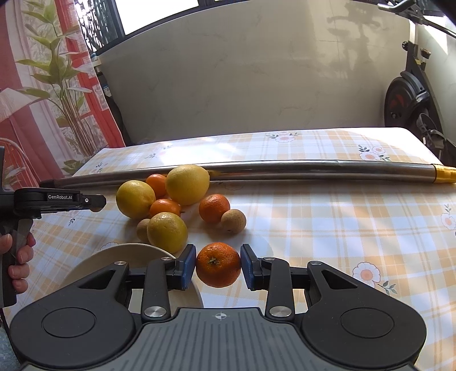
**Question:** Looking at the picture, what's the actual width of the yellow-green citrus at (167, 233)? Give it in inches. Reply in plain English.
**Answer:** Around 1.9 inches across.

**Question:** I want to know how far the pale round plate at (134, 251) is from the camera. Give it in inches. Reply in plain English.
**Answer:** It's 8.9 inches away.

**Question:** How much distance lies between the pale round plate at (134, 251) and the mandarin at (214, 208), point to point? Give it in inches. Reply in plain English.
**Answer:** About 4.2 inches apart.

